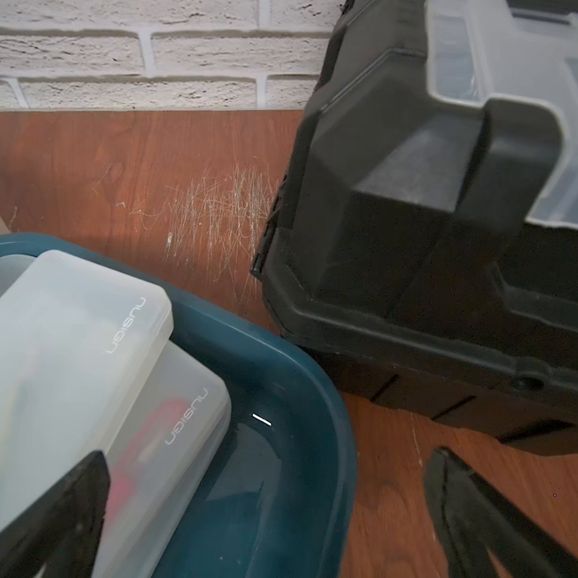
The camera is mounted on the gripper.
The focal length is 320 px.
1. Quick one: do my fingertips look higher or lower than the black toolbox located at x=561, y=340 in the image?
The fingertips are lower in the image.
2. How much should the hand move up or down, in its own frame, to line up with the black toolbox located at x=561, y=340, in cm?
Shift 2.3 cm up.
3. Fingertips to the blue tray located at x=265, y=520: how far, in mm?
The blue tray located at x=265, y=520 is 101 mm away.
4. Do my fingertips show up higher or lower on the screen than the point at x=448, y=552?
The fingertips are higher in the photo.
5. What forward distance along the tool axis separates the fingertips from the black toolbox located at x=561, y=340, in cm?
2.9 cm more.
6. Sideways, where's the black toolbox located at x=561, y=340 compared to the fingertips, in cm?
Looks like 9.8 cm to the right.
